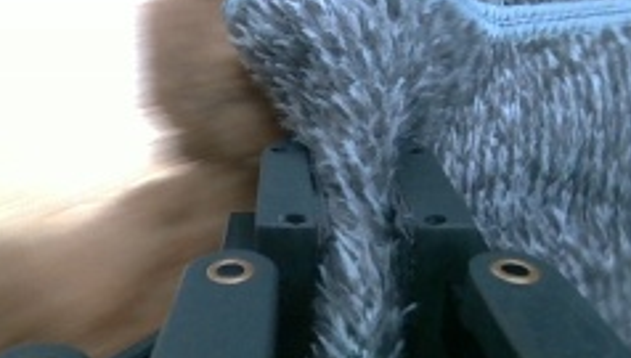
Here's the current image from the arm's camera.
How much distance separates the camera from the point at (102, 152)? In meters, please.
0.280 m.
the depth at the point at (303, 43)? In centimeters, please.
11.6 cm.
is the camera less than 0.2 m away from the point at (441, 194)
Yes.
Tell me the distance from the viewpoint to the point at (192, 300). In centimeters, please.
7.1 cm.
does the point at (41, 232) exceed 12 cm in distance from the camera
Yes.
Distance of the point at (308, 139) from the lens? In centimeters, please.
11.3 cm.
